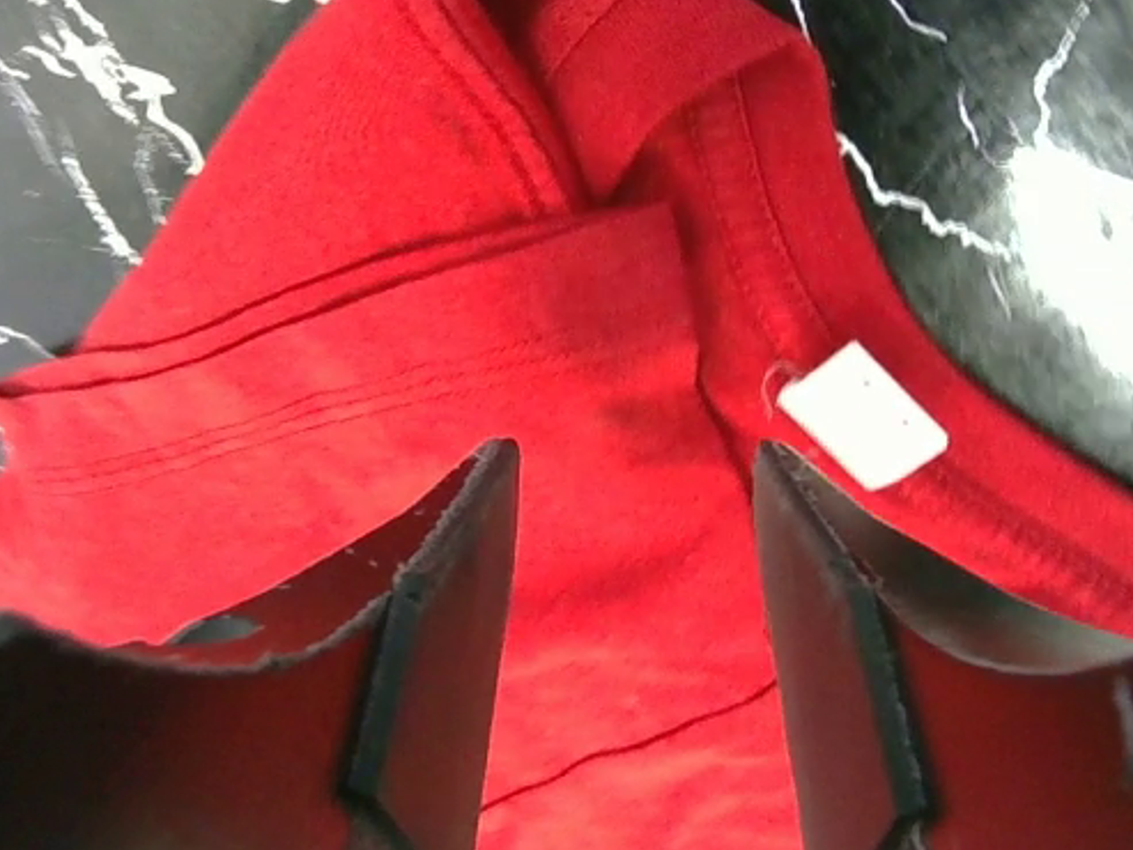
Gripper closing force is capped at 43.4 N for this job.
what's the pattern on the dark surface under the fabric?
White marble-like veining
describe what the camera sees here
A folded red garment with a small white tag lies on a black, white-veined surface, with two gripper fingers in the foreground.
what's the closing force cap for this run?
The closing force is capped at 43.4 N.
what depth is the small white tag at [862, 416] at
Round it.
17 cm
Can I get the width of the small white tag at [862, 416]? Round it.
3 cm
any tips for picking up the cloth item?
Pinch a folded edge gently and lift slowly so the layers don't slip or unfold.
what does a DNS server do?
It translates domain names into IP addresses so computers can find each other.
